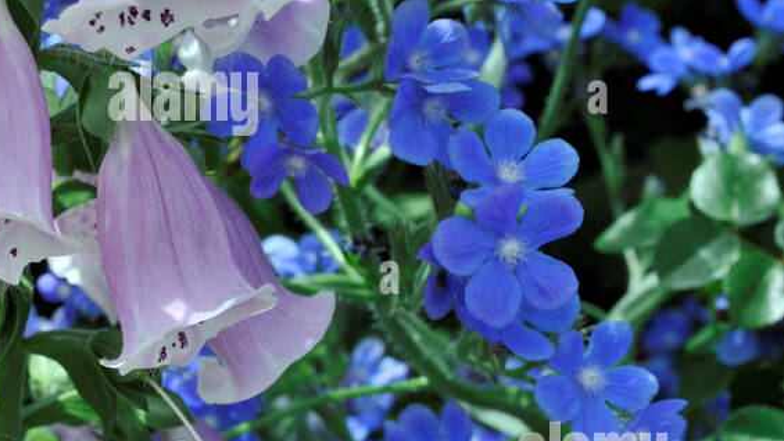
Q1. is the blue flower at <511, 253> thinner than 0.04 m across
Answer in JSON.
A1. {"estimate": true}

Q2. Find the depth of the blue flower at <511, 253>. Give it in meters. Answer in JSON.
A2. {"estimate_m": 0.347}

